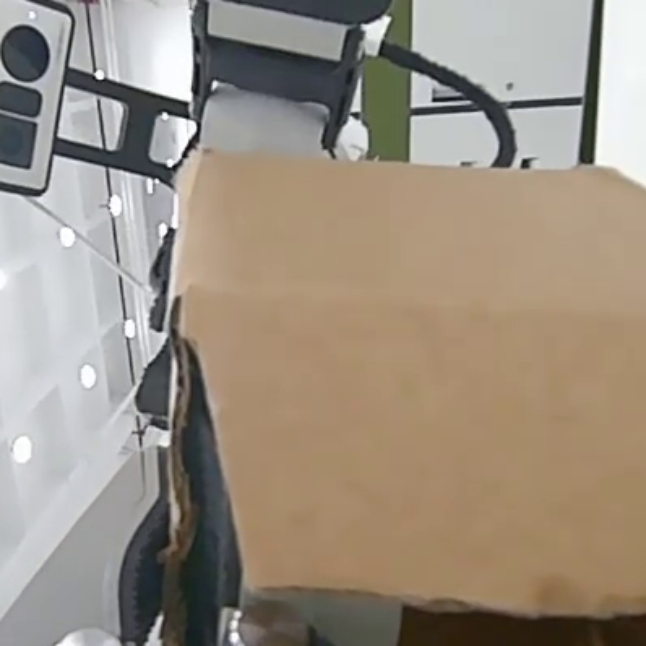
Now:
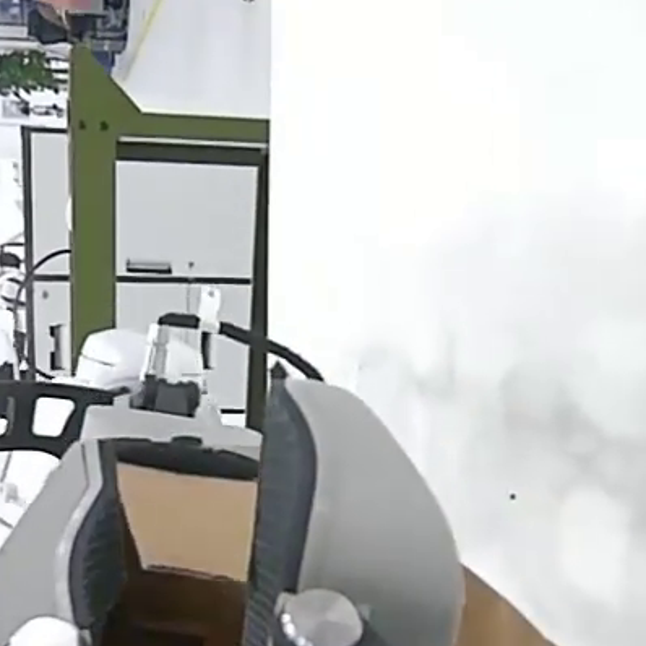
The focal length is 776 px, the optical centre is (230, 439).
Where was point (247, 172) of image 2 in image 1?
out of view
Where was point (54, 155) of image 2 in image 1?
out of view
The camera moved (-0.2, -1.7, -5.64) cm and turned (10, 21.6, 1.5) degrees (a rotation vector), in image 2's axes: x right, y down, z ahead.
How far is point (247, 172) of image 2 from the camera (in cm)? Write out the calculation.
Same point in image 1: out of view, so can't triangulate
Depth ≈ 110.2 cm
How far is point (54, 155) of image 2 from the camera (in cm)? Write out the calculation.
Same point in image 1: out of view, so can't triangulate
Depth ≈ 157.0 cm
